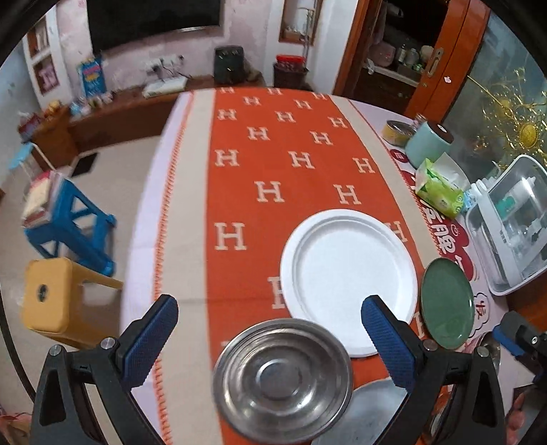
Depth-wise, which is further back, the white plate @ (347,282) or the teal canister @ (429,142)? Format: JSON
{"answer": "teal canister"}
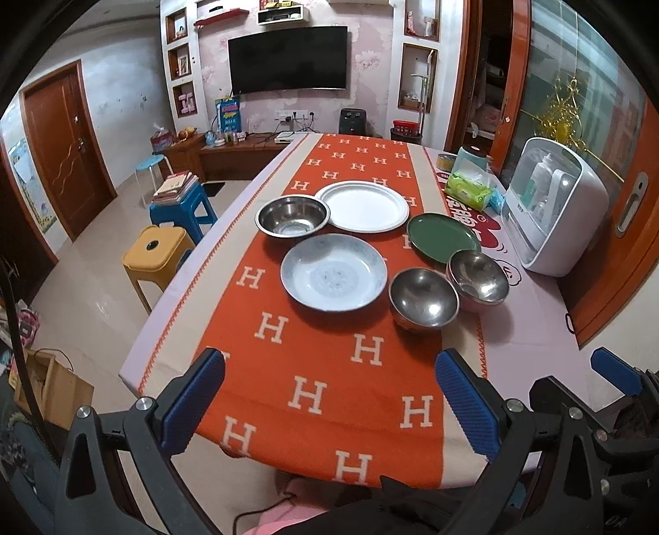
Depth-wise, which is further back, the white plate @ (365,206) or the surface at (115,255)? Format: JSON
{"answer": "surface at (115,255)"}
